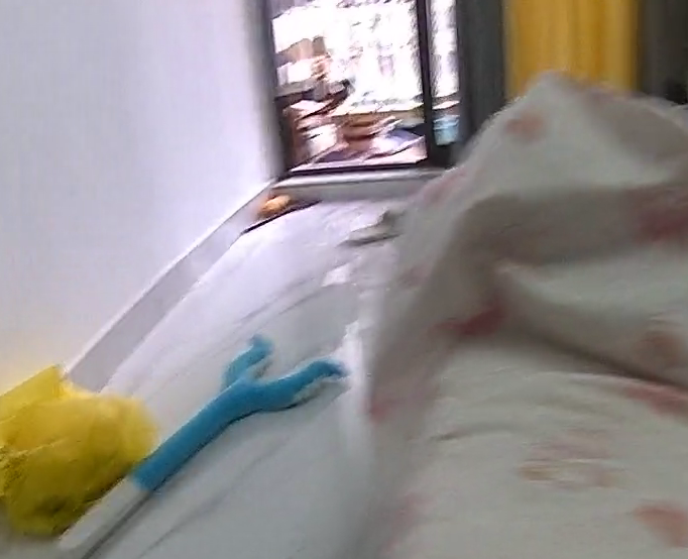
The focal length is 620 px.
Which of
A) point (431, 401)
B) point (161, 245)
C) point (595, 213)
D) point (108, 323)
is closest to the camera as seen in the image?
point (595, 213)

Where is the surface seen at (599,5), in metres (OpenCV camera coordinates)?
(0.758, -0.913, 1.735)

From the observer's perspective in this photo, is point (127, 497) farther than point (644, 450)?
Yes

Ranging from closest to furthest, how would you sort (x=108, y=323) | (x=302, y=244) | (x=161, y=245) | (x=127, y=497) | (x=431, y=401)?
(x=431, y=401), (x=127, y=497), (x=108, y=323), (x=161, y=245), (x=302, y=244)

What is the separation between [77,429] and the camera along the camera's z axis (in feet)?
3.142

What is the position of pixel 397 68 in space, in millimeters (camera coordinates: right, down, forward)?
(245, -1117, 3135)

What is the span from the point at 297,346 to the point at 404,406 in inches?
35.36

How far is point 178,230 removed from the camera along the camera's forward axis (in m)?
1.776

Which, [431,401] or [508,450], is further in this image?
[431,401]

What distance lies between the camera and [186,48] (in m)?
1.783

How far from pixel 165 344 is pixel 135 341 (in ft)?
0.278

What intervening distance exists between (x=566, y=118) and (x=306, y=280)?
134.1 cm

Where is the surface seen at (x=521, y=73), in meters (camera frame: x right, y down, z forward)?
(0.532, -0.676, 1.858)

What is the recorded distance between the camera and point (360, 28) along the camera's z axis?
3.048 m

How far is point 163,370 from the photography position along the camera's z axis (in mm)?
1384

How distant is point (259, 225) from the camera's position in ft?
7.333

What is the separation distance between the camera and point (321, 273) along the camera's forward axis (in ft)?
5.703

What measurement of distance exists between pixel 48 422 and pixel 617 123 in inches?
37.55

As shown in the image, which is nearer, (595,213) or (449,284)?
(595,213)

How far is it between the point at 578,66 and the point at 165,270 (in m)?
1.396

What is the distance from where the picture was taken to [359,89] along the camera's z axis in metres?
3.241

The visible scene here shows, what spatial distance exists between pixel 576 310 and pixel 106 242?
4.214 feet

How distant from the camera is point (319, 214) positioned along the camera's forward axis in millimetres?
2240
